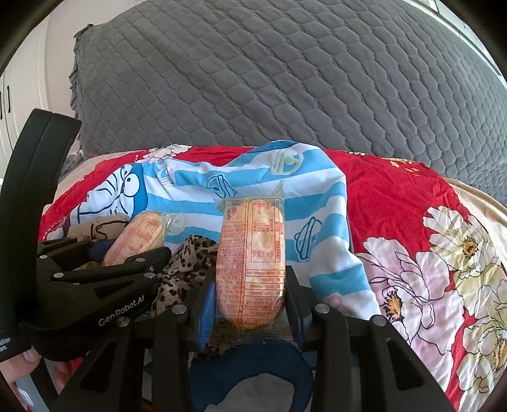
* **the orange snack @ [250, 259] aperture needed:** 3.8cm
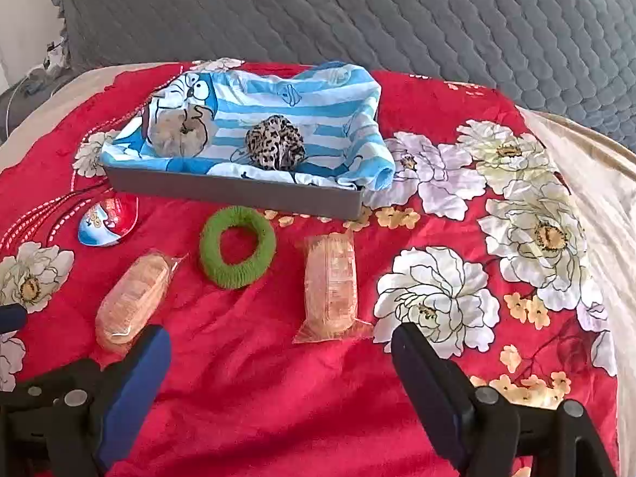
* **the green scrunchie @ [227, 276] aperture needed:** 6.8cm
